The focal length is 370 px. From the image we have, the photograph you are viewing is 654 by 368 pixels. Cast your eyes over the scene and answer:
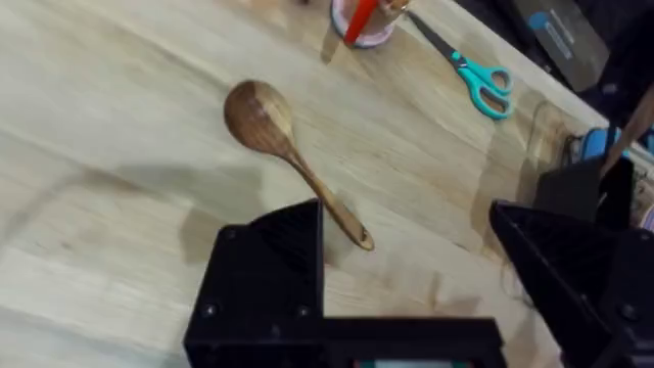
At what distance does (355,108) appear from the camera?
0.46 m

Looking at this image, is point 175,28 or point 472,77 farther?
point 472,77

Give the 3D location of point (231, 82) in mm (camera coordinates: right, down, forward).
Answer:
(-101, -115, 406)

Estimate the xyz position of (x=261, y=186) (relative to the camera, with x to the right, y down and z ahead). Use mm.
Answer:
(-69, -1, 408)

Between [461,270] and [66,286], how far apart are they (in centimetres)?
45.2

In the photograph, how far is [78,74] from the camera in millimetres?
352

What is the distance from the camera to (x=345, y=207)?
43.6 cm

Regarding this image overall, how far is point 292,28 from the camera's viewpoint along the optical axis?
0.44 metres

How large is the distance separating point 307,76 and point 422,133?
172mm

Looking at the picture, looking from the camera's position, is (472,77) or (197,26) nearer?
(197,26)

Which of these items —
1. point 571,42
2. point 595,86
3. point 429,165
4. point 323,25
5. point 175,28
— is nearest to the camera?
point 175,28

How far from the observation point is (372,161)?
0.46 meters

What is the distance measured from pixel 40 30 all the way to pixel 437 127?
1.483 feet

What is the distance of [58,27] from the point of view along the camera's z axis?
35.0 centimetres

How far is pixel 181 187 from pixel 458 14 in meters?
0.45

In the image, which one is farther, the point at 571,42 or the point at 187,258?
the point at 571,42

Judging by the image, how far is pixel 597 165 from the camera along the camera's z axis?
17.35 inches

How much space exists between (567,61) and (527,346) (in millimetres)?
1830

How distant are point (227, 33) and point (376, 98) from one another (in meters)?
0.19

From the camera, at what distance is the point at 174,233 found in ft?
1.22

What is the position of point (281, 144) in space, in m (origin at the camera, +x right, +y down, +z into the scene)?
(-0.047, -0.047, 0.407)

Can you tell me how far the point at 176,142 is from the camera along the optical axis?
37.8cm

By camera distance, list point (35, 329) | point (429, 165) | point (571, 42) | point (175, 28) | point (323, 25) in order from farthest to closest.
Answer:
point (571, 42)
point (429, 165)
point (323, 25)
point (175, 28)
point (35, 329)
